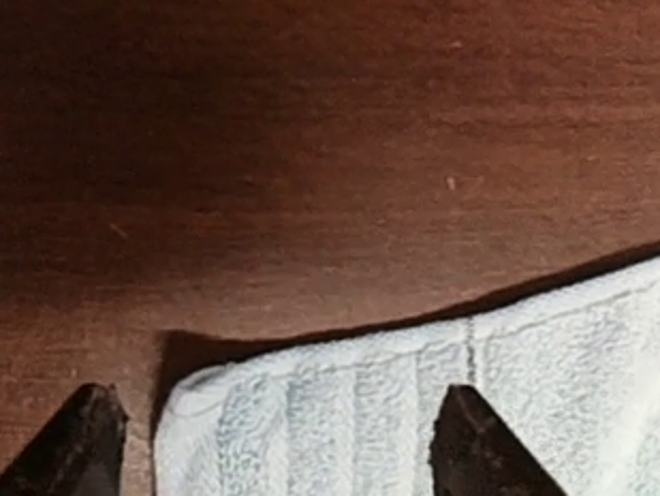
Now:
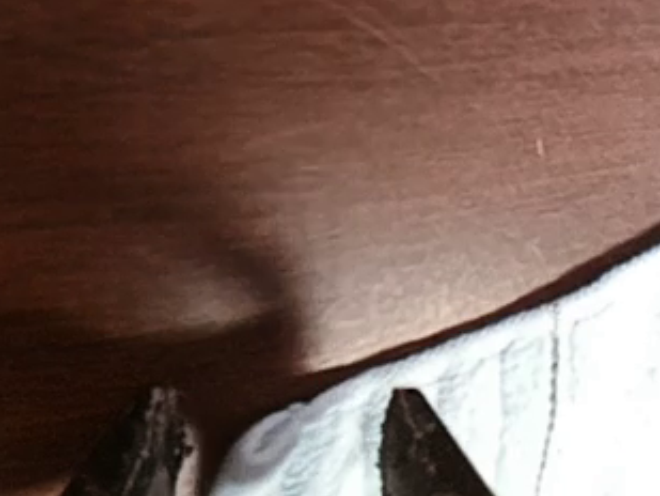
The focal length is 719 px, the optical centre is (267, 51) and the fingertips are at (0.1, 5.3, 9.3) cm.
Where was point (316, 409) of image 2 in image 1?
[245, 369]
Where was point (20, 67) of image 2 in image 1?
[36, 87]
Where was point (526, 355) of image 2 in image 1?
[441, 359]
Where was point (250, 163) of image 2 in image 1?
[196, 170]
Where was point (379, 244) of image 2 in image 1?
[301, 246]
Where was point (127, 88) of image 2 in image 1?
[107, 107]
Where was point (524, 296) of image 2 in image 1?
[443, 308]
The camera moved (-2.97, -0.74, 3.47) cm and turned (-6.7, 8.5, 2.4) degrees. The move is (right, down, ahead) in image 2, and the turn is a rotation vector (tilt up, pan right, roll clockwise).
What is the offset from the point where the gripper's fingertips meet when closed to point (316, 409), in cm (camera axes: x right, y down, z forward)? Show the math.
Match in image 1: (245, 369)
Lens distortion: large, but it mostly cancels out here
Without the rotation = (245, 369) rotated by (6.7, -8.5, -2.4) degrees = (152, 279)
Disparity in x = 152 - 316 = -164 px
Pixels from centre = 152 - 267 = -115 px
Depth = (focal length * move right - pixels from centre * move ahead) / disparity = (719 * (-2.97) - (-115) * 3.47) / (-164) = (-2135.43 - (-399.05)) / (-164) = -1736.38 / (-164) = 10.6 cm
Right of the camera: about 0.8 cm
Down from the camera: about 5.7 cm
From the fingertips = (right, down, depth) - fingertips = (0.8, 5.7, 10.6) - (0.1, 5.3, 9.3) = (0.7, 0.4, 1.3) cm
Would closing now pinch that exact spot? maybe
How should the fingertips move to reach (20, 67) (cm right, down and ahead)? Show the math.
Match in image 1: (36, 87)
Lens distortion: small
Without the rotation = (36, 87) rotated by (6.7, -8.5, -2.4) degrees = (-89, 15)
Disparity in x = -89 - 20 = -109 px
Pixels from centre = -89 - 267 = -356 px
Depth = (focal length * move right - pixels from centre * move ahead) / disparity = (719 * (-2.97) - (-356) * 3.47) / (-109) = (-2135.43 - (-1235.32)) / (-109) = -900.11 / (-109) = 8.3 cm
Right of the camera: about -3.0 cm
Down from the camera: about 0.2 cm
From the fingertips = (right, down, depth) - fingertips = (-3.0, 0.2, 8.3) - (0.1, 5.3, 9.3) = (-3.1, -5.1, -1.0) cm
Would closing now pinch that exact spot? no
